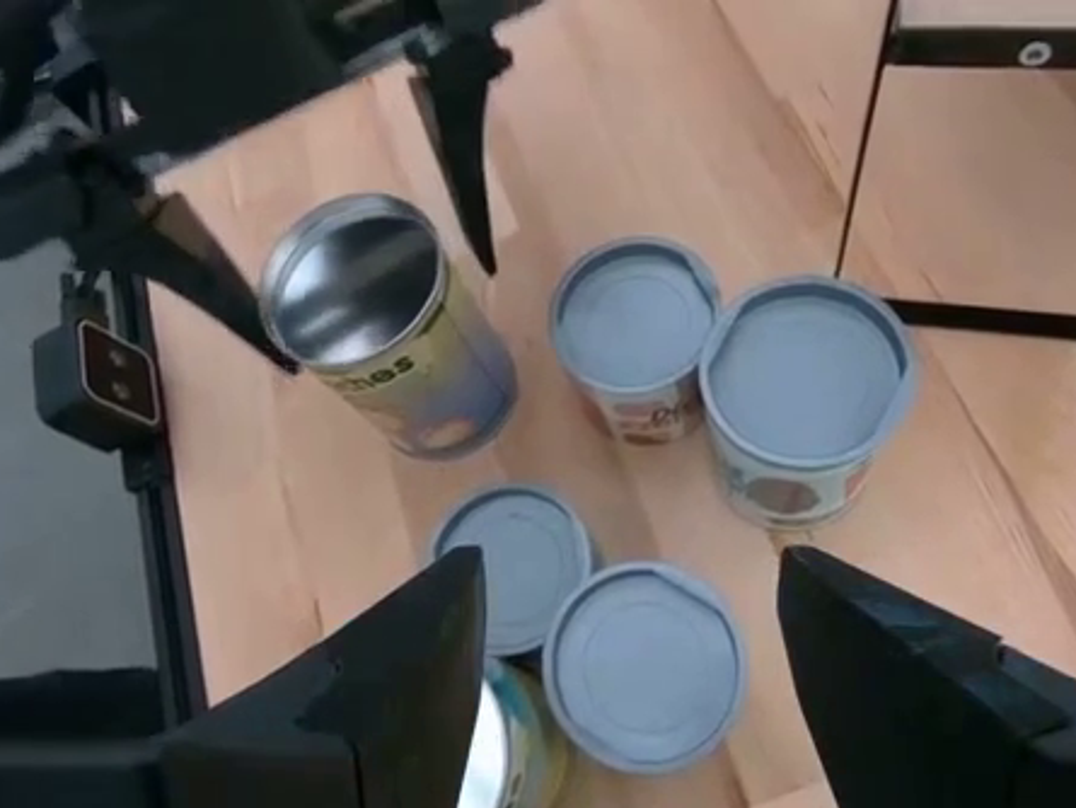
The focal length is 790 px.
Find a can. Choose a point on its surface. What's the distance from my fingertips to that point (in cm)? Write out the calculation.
Where the fingertips would meet: at (646, 575), depth ≈ 10.9 cm
Can: at (368, 306), depth ≈ 26.2 cm
Forward = object depth - fingertip depth = 26.2 - 10.9 = 15.3 cm
Right of the fingertips ≈ -7.8 cm
Down from the fingertips ≈ -6.4 cm
Distance = √(forward² + right² + down²) = √(15.3² + (-7.8)² + (-6.4)²) = 18.3 cm
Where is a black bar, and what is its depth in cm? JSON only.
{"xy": [927, 47], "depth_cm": 20.2}
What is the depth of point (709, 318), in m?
0.288
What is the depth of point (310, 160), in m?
0.422
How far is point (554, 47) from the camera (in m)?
0.417
